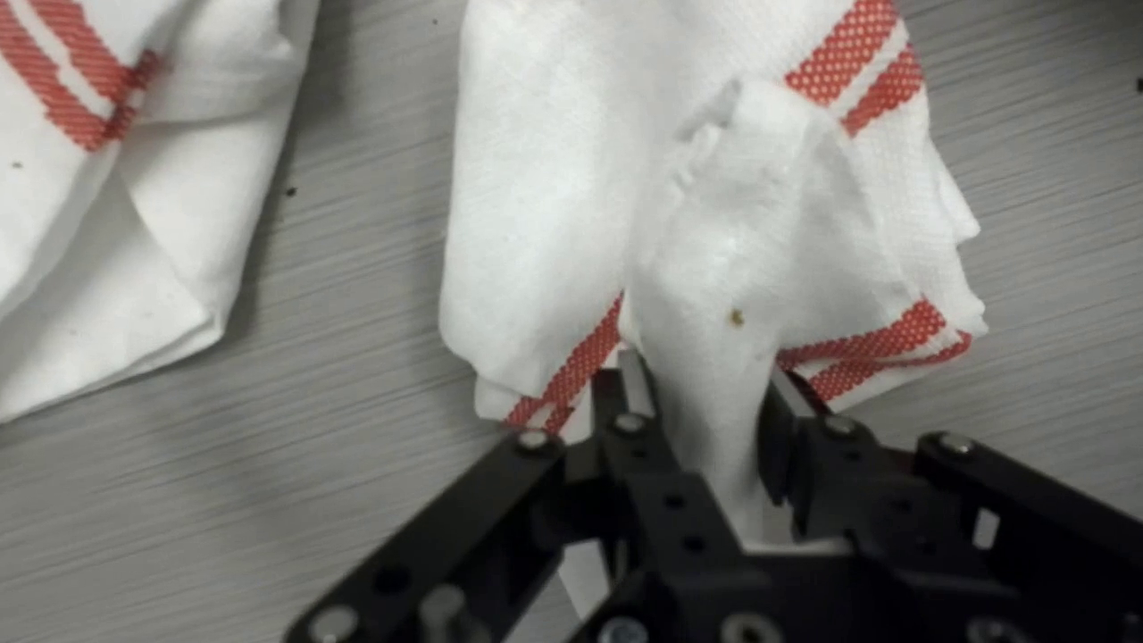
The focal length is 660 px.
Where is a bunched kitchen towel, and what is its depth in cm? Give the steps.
Position in the image: (554, 196)
Endpoints: (443, 275), (964, 275)
Apparent size = 964 - 443 = 521 px
Real size ~ 12.4 cm
Depth = focal length * real size / apparent size = 660 * 12.4 / 521 = 15.7 cm
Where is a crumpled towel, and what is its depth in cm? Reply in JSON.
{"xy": [714, 205], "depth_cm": 13.7}
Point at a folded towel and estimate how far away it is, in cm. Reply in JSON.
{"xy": [135, 205], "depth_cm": 16.6}
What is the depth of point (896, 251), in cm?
14.8
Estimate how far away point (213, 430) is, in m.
0.20
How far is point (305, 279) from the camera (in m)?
0.19
